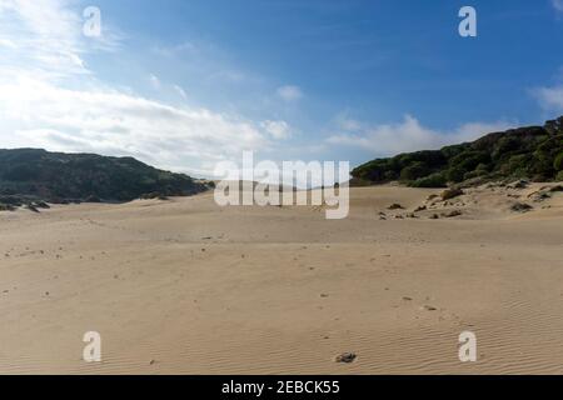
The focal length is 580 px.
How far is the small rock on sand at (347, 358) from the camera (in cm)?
752.0
